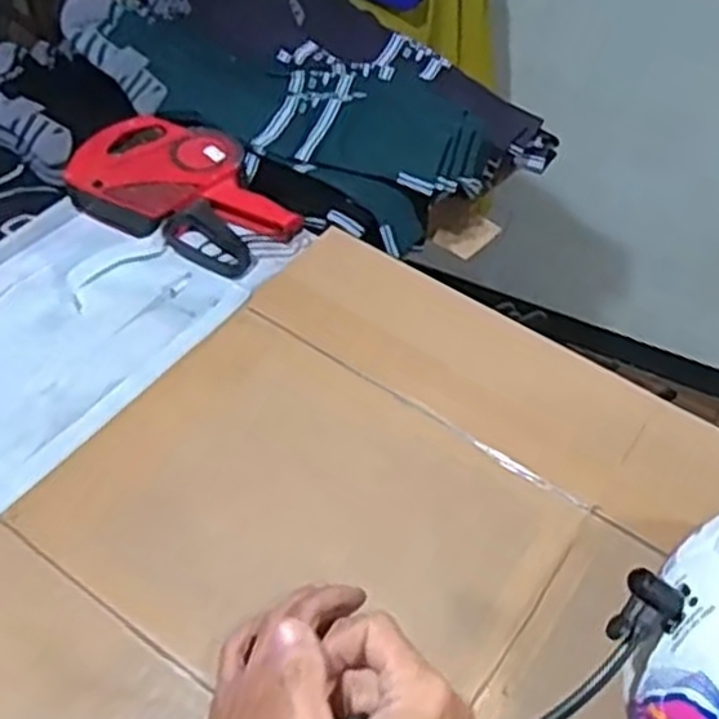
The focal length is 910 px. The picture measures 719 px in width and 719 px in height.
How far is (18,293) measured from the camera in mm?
872

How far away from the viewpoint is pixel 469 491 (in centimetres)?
71.9

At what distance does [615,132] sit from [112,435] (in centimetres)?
143.7

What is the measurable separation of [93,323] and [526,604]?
0.462 m

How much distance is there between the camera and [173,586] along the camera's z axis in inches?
26.34

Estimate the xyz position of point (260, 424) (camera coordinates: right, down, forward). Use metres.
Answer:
(-0.075, 0.049, 0.741)

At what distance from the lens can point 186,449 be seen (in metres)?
0.728

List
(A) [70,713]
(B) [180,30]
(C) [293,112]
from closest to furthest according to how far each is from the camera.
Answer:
(A) [70,713], (C) [293,112], (B) [180,30]

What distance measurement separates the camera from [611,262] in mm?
2017

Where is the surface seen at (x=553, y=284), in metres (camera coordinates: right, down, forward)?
(0.455, -0.177, 2.072)

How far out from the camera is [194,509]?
27.48 inches

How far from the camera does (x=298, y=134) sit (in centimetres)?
107.1

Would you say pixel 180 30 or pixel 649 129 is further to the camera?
pixel 649 129

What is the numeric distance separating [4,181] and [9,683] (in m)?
0.620

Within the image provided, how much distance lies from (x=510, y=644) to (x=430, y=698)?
25.4 centimetres

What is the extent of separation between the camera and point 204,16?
1248 millimetres

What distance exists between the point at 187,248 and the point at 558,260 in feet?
4.348

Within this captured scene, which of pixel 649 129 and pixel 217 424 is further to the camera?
pixel 649 129

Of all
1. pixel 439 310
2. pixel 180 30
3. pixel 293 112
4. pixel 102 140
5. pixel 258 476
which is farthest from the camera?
pixel 180 30

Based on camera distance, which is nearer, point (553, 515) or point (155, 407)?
point (553, 515)

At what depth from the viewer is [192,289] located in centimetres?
87.3

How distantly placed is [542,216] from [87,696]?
1579 mm

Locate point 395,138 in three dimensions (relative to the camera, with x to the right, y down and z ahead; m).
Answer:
(0.043, -0.254, 1.024)
